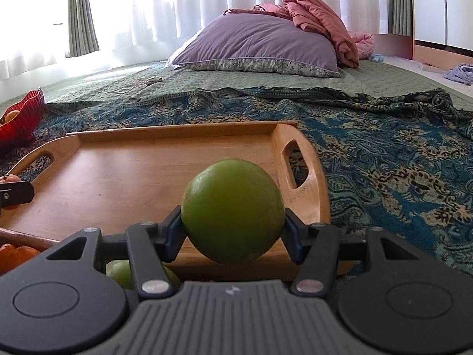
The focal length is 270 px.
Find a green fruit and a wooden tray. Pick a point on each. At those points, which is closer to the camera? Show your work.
Green fruit: at (232, 205), depth ≈ 10.5 cm
Wooden tray: at (111, 179), depth ≈ 28.3 cm
Depths: 10.5 < 28.3
Answer: green fruit
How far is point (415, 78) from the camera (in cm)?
78.1
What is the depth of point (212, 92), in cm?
59.9
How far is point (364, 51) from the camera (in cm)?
120.2
